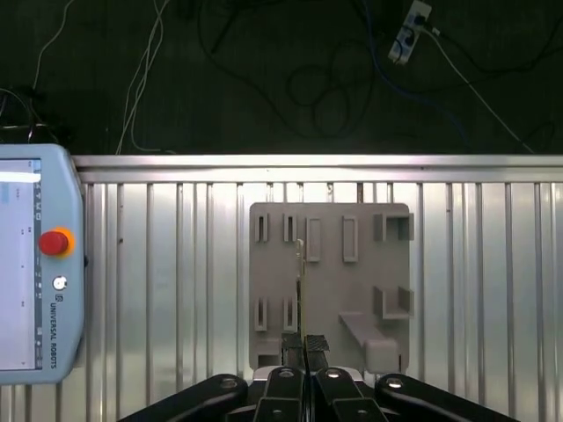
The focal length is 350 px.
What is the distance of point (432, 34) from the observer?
1307 millimetres

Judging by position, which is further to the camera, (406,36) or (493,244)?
(406,36)

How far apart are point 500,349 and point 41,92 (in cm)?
159.5

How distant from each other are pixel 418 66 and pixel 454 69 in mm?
139

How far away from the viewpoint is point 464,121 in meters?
1.304

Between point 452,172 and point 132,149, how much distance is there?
3.777 feet

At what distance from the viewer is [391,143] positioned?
4.260 ft

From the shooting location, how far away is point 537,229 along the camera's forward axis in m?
0.462

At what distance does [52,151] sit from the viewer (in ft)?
1.405

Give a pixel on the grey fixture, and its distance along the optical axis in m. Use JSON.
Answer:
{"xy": [325, 290], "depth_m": 0.451}

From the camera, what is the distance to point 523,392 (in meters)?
0.454

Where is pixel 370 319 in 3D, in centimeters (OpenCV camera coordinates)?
(11.7, 13.3, 44.8)

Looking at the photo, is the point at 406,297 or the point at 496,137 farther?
the point at 496,137

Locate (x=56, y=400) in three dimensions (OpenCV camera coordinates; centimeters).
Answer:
(-29.3, 24.2, 45.2)

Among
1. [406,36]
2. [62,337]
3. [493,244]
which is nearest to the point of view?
[62,337]

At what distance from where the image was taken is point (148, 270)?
0.459 meters

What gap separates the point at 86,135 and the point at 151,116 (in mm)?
254

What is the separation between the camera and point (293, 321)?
0.428 meters
